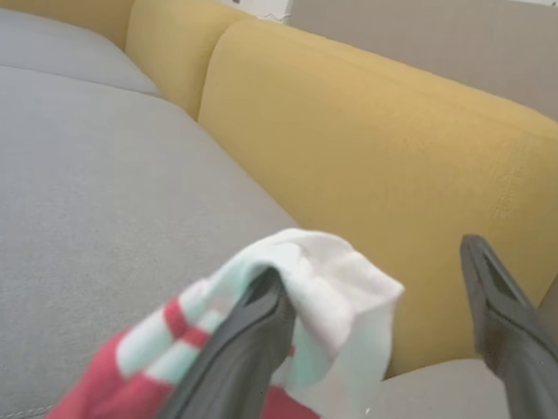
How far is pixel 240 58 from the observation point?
1189 mm

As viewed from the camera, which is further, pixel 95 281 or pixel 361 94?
pixel 361 94

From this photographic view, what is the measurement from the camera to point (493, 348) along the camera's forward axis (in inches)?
2.99

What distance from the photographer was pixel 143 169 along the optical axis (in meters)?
0.75

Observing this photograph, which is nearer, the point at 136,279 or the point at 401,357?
the point at 136,279

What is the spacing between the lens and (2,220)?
52.7 cm

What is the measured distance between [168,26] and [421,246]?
153.8 centimetres

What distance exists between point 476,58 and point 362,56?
271 millimetres

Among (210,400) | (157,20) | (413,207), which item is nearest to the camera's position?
(210,400)

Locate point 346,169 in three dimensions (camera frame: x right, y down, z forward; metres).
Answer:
(0.122, -0.073, 0.736)

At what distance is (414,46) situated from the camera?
1023mm

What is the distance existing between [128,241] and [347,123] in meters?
0.42

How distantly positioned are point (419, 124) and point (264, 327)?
1.929ft

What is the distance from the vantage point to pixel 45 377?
14.50 inches

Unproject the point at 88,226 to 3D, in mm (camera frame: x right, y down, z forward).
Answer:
(-223, 21, 547)

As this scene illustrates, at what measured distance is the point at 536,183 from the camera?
1.597 feet

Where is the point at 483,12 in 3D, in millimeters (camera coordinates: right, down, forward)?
(458, -455, 843)

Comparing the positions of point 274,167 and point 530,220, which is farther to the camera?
point 274,167

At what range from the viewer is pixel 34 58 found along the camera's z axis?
1.34 m

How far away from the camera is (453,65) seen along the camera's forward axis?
908 millimetres

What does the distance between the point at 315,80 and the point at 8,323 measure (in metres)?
0.66

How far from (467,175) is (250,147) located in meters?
0.65

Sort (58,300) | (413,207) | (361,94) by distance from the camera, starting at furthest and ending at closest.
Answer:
(361,94) > (413,207) > (58,300)
